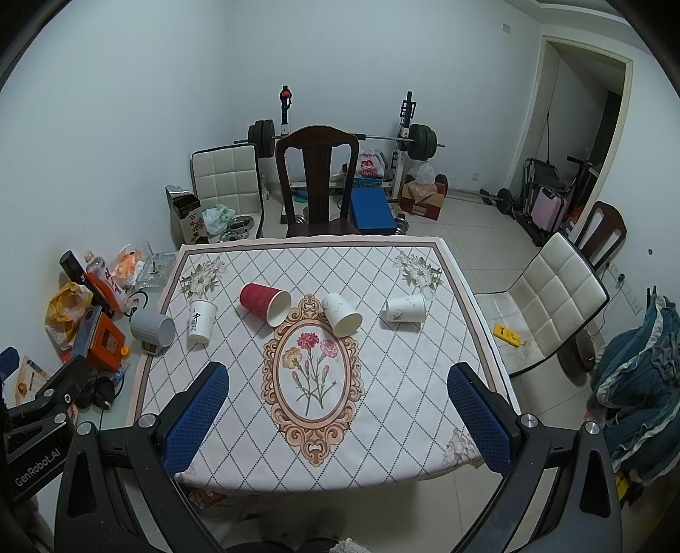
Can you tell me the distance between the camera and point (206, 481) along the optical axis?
0.367 meters

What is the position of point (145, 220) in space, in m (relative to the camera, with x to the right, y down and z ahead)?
(-0.836, -0.299, 0.886)

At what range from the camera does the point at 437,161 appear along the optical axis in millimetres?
2365

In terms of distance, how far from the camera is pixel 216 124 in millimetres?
1506

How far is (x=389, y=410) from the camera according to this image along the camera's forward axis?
49.9cm

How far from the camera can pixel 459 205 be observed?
255.4cm

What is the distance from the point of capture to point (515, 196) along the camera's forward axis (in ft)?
8.607

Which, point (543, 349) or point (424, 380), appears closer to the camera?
point (424, 380)

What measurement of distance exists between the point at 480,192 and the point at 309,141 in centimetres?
241.7

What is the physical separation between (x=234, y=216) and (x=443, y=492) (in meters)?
1.880

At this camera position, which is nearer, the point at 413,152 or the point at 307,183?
the point at 307,183

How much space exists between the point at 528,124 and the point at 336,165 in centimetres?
228.4

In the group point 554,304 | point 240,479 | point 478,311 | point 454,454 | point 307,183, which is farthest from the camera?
point 307,183

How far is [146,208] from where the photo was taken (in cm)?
88.2

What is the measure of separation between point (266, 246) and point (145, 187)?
2.218 feet

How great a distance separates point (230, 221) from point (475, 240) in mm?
2028

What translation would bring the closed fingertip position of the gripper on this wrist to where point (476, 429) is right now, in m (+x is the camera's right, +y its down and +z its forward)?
(0.052, 0.017, -0.049)

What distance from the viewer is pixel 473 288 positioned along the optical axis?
5.700 feet

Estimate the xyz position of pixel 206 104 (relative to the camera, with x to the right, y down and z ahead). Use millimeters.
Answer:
(-872, -1221, 1253)

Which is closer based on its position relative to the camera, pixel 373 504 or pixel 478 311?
pixel 478 311

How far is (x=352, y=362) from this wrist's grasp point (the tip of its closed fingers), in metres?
0.462

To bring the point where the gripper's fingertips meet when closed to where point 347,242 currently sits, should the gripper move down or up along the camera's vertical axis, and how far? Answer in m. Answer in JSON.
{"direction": "up", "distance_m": 0.187}

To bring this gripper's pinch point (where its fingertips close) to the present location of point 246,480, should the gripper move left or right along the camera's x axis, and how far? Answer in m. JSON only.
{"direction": "left", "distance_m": 0.176}

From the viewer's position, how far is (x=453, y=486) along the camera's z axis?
34.98 inches

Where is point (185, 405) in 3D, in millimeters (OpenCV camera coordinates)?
(-55, 42, 77)

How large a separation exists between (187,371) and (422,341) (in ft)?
1.881

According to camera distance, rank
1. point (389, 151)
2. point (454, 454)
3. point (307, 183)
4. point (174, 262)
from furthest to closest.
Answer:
point (389, 151) > point (307, 183) > point (174, 262) > point (454, 454)
